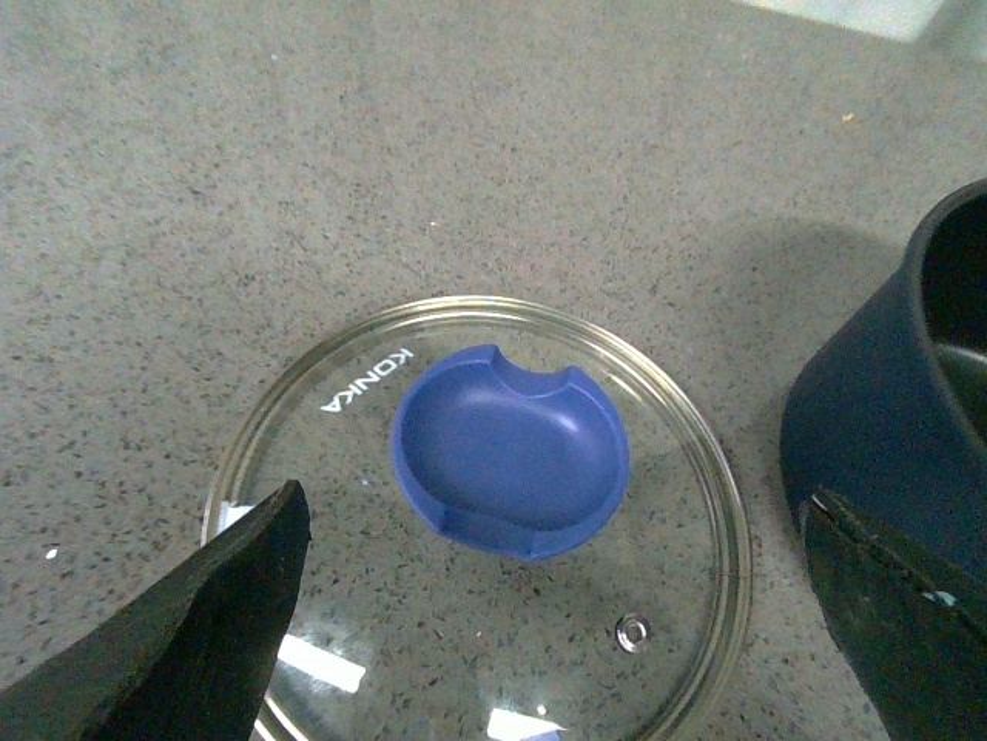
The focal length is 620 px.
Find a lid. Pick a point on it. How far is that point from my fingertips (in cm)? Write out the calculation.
Where the fingertips would meet: at (546, 509), depth ≈ 10.2 cm
Lid: at (423, 636), depth ≈ 17.4 cm
Ahead = object depth - fingertip depth = 17.4 - 10.2 = 7.2 cm
Right of the fingertips ≈ -2.8 cm
Down from the fingertips ≈ 5.2 cm
Straight-line distance = √(ahead² + right² + down²) = √(7.2² + (-2.8)² + 5.2²) = 9.3 cm
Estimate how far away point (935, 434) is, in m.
0.147
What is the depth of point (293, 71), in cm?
32.9
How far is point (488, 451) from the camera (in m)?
0.162
